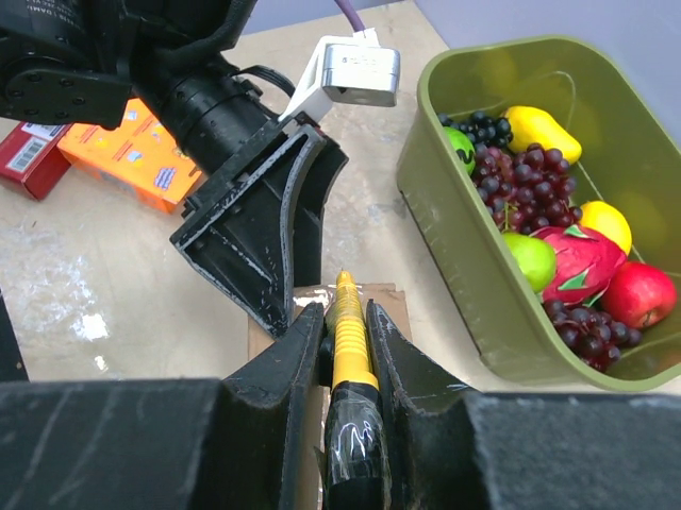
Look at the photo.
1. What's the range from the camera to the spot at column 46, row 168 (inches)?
The depth is 18.3in.
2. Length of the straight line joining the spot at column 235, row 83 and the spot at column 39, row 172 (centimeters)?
Somewhere around 33.3cm.
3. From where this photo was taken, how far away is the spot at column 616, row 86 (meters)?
0.502m from the camera.
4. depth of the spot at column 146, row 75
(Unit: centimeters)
Close to 25.1cm.
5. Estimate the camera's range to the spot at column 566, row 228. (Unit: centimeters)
Around 46.1cm.
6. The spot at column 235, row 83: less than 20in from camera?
Yes.
